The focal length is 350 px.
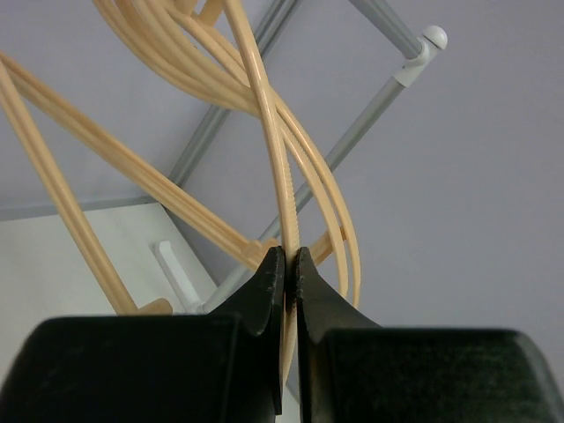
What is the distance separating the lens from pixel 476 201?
1.692 feet

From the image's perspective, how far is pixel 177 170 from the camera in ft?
2.754

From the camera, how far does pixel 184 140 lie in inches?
30.83

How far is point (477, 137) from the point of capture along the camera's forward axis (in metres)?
0.506

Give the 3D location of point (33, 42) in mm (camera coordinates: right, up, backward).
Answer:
(-329, 220, -442)

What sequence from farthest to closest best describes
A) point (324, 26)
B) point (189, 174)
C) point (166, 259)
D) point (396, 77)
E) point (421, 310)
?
point (189, 174), point (166, 259), point (324, 26), point (421, 310), point (396, 77)

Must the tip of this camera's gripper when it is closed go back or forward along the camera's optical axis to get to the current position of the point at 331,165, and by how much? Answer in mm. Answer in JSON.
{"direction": "forward", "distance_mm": 305}

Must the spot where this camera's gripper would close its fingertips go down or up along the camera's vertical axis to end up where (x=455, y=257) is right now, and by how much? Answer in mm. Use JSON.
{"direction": "down", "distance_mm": 53}

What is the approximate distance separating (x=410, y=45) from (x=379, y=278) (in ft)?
1.316

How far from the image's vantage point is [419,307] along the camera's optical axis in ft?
1.907

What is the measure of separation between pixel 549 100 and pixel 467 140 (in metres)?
0.107

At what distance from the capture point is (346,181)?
0.628m

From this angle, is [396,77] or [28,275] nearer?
[396,77]

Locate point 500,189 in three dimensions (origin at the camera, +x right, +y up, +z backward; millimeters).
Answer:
(312, 32, -496)

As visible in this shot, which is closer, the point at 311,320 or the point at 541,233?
the point at 311,320

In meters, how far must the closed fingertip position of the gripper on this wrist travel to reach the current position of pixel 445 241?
0.472

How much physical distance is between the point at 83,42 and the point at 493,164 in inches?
24.16

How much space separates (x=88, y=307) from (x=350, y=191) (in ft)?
1.608

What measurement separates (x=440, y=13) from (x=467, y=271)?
0.399m

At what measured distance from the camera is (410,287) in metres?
0.586

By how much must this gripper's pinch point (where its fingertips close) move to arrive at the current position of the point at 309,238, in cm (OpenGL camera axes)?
(4.5, -3.3, -53.4)

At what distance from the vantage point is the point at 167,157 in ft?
2.587

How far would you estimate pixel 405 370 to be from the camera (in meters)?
0.031

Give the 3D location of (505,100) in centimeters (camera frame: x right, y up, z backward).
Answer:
(31.0, 15.9, -48.2)

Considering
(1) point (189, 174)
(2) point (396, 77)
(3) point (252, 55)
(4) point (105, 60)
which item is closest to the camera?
(3) point (252, 55)

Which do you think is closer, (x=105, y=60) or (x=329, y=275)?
(x=105, y=60)

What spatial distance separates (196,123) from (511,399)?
80.0cm
